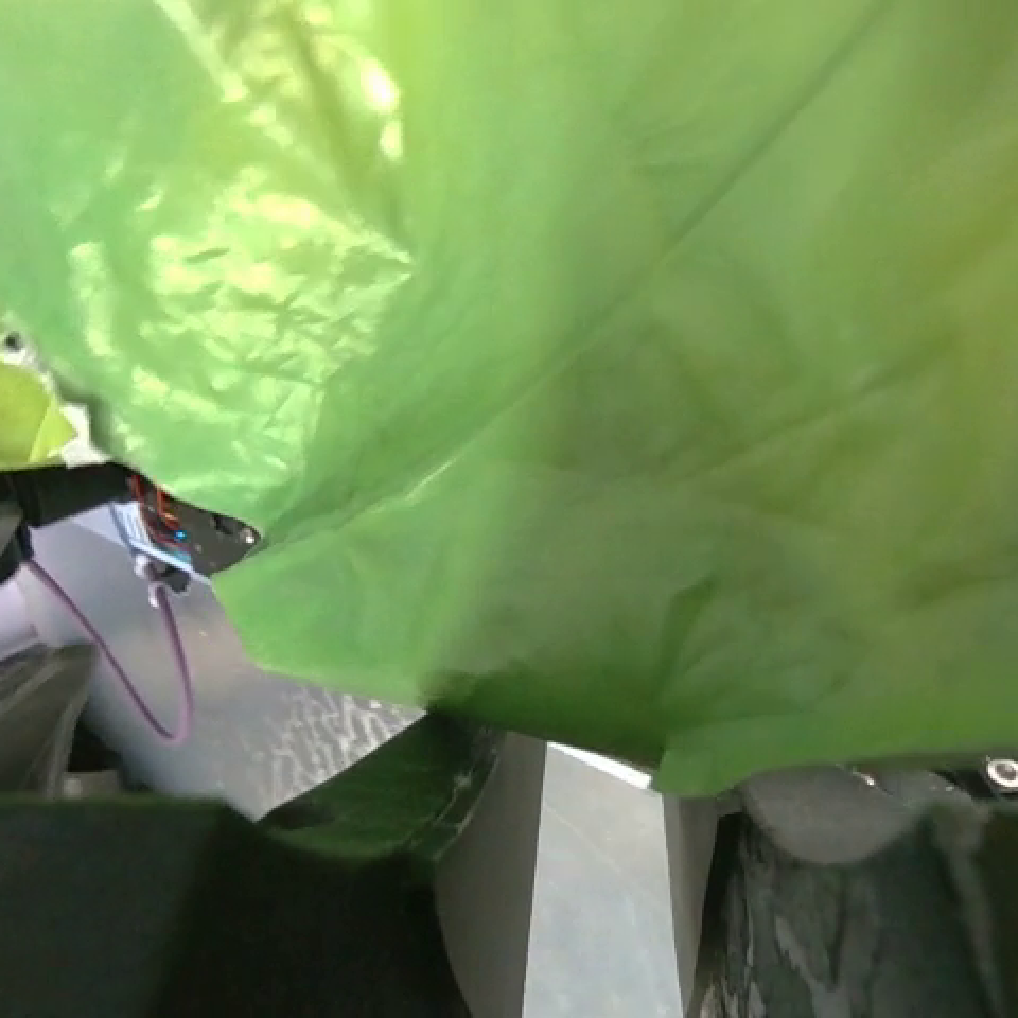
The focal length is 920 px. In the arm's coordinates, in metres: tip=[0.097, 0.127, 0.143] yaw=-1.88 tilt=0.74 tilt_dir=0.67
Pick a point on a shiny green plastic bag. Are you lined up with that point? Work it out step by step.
Shiny green plastic bag: at (675, 327)
Going straight down, the gripper lands at: (920, 393)
Offset right in the picture: about 0.023 m, after correcting for the viewing angle (in raw pixels, the point is left of the landing spot)
Offset up in the picture: about 0.058 m
Picture right, in the arm's axes = (cos(yaw), sin(yaw)) = (cos(-1.88), sin(-1.88)) = (-0.304, -0.953)
Picture up, in the arm's axes = (-sin(yaw), cos(yaw)) = (0.953, -0.304)
Move = offset right * picture right + offset up * picture up = 0.023 * (-0.304, -0.953) + 0.058 * (0.953, -0.304) = (0.048, -0.040) m
New position = tip + move = (0.097, 0.127) + (0.048, -0.040) = (0.145, 0.087) m
Length of the move = sqrt(0.048^2 + (-0.040)^2) = 0.062 m
Lined up (within 0.02 m)? 0.062 >= 0.02, so no
